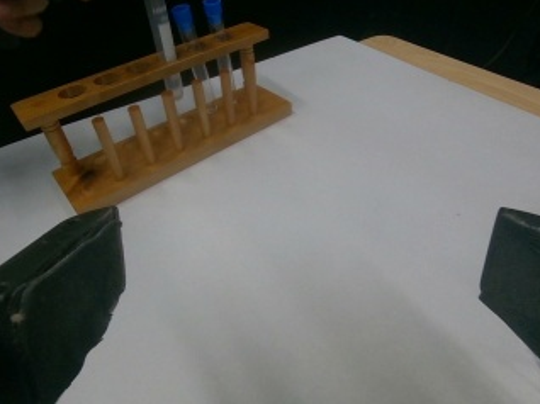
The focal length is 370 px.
Suppose the photo fades out column by column, beginning on the right. Is the blue-capped tube at x=185, y=26 gone before the middle of the picture?

No.

Which side of the blue-capped tube at x=185, y=26 would you tap to send it toward the middle of the picture, right or left?

Left.

